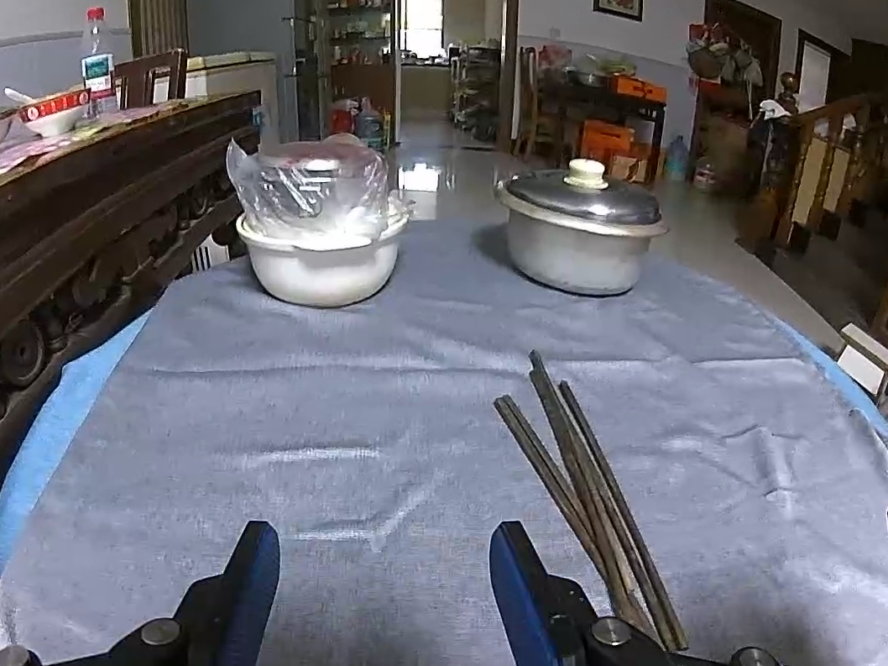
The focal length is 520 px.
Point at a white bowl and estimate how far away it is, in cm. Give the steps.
Location: (308, 278)
Edges: (251, 262), (396, 259)
Apparent size = √((396 - 251)² + (262 - 259)²) = 145 px
Actual size ≈ 14.8 cm
Depth = focal length · actual size / apparent size = 520 · 14.8 / 145 = 53.1 cm
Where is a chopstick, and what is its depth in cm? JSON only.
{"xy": [639, 558], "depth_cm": 27.9}
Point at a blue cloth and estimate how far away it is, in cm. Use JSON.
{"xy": [85, 376], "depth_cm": 41.5}
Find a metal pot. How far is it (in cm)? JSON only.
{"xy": [579, 228], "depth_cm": 48.4}
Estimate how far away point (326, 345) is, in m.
0.47
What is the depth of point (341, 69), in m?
3.77
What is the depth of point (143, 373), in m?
0.43
